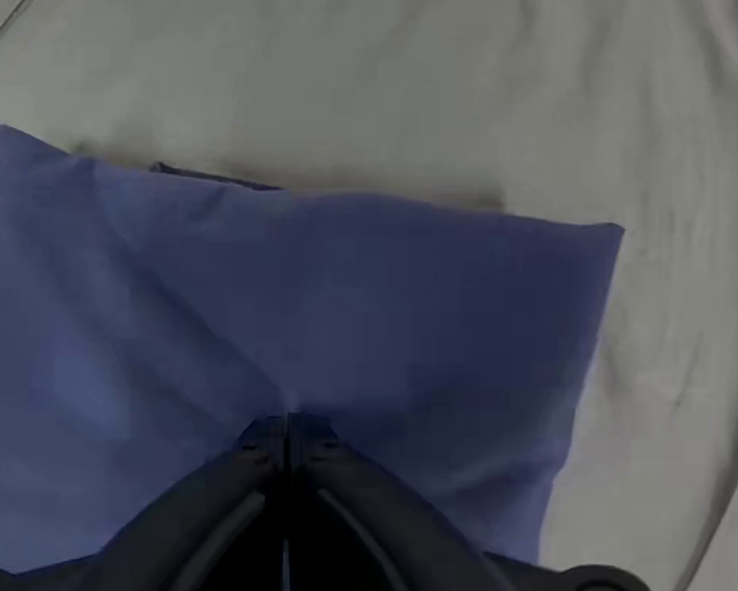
> Of the point at (x=357, y=28) and the point at (x=642, y=157), which is a longer way from the camera? Answer in JSON.
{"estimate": "point at (x=357, y=28)"}
> What's the 3D distance the point at (x=486, y=19) to the point at (x=642, y=157) in cm? Round it. Answer in JSON.
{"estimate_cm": 8}
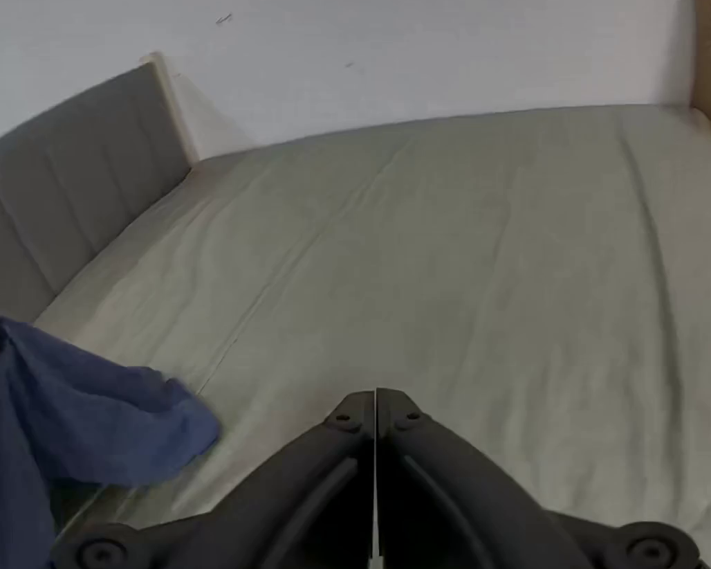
> Of the point at (x=505, y=320) and the point at (x=672, y=31), which is a longer way from the camera? Answer in JSON.
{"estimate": "point at (x=672, y=31)"}
> What's the 3D distance the point at (x=606, y=95) to the point at (x=303, y=236) in cm? Round it. Answer in JSON.
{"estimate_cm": 84}
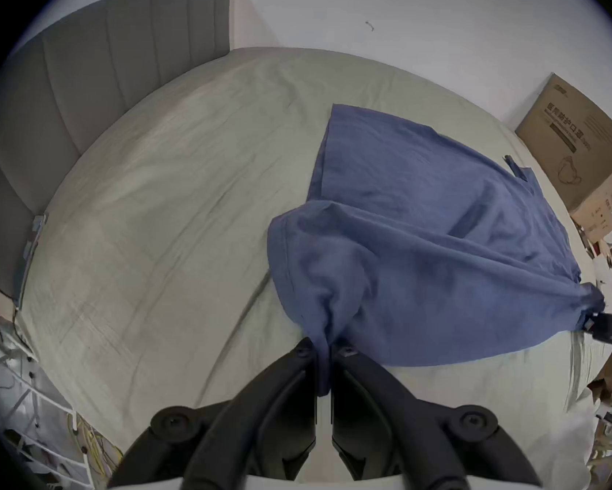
> Of the point at (x=232, y=157) and the point at (x=270, y=115), which is a longer way from the camera? Answer in JSON.
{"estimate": "point at (x=270, y=115)"}
> What's the 3D distance the point at (x=311, y=139) to the point at (x=311, y=99) in cm? Round it. Answer in JSON.
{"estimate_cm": 14}
